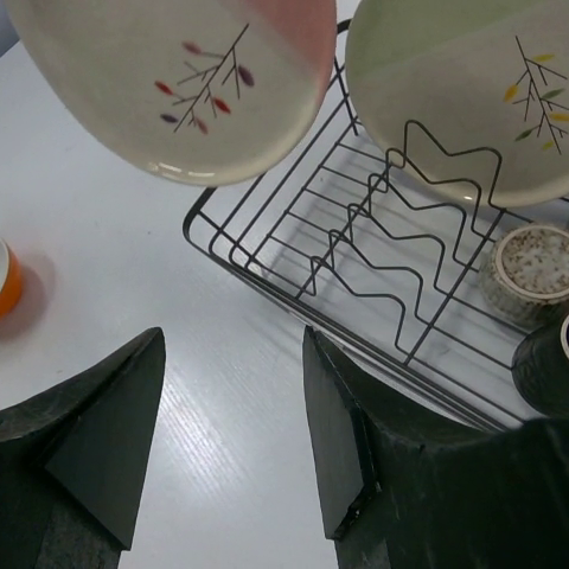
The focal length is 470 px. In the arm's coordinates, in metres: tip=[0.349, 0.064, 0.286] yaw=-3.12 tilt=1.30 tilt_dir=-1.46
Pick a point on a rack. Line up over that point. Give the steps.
Rack: pixel (336, 234)
Going straight down, the gripper lands at: (342, 430)
Offset right in the picture ≈ 0.008 m
Offset up in the picture ≈ 0.184 m
Picture right, in the arm's axes = (cos(yaw), sin(yaw)) = (cos(-3.12), sin(-3.12)) = (-1.000, -0.022)
Picture up, in the arm's axes = (-sin(yaw), cos(yaw)) = (0.022, -1.000)
Move = offset right × picture right + offset up × picture up = 0.008 × (-1.000, -0.022) + 0.184 × (0.022, -1.000) = (-0.004, -0.184) m
Goal = tip + move = (0.349, 0.064) + (-0.004, -0.184) = (0.345, -0.120) m
Distance to move = √((-0.004)² + (-0.184)²) = 0.184 m
Lined up before moving (within 0.02 m)? 0.184 ≥ 0.02, so no
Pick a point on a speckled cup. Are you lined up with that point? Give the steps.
Speckled cup: pixel (536, 272)
Going straight down, the gripper lands at: (342, 430)
Offset right in the picture ≈ 0.153 m
Offset up in the picture ≈ 0.099 m
Picture right, in the arm's axes = (cos(yaw), sin(yaw)) = (cos(-3.12), sin(-3.12)) = (-1.000, -0.022)
Picture up, in the arm's axes = (-sin(yaw), cos(yaw)) = (0.022, -1.000)
Move = offset right × picture right + offset up × picture up = 0.153 × (-1.000, -0.022) + 0.099 × (0.022, -1.000) = (-0.151, -0.102) m
Goal = tip + move = (0.349, 0.064) + (-0.151, -0.102) = (0.198, -0.038) m
Distance to move = √((-0.151)² + (-0.102)²) = 0.182 m
Lined up (within 0.02 m)? 0.182 ≥ 0.02, so no
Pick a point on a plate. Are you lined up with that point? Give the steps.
Plate: pixel (200, 89)
Going straight down, the gripper lands at: (342, 430)
Offset right in the picture ≈ -0.043 m
Offset up in the picture ≈ 0.174 m
Picture right, in the arm's axes = (cos(yaw), sin(yaw)) = (cos(-3.12), sin(-3.12)) = (-1.000, -0.022)
Picture up, in the arm's axes = (-sin(yaw), cos(yaw)) = (0.022, -1.000)
Move = offset right × picture right + offset up × picture up = -0.043 × (-1.000, -0.022) + 0.174 × (0.022, -1.000) = (0.047, -0.173) m
Goal = tip + move = (0.349, 0.064) + (0.047, -0.173) = (0.396, -0.109) m
Distance to move = √(0.047² + (-0.173)²) = 0.179 m
Lined up (within 0.02 m)? 0.179 ≥ 0.02, so no
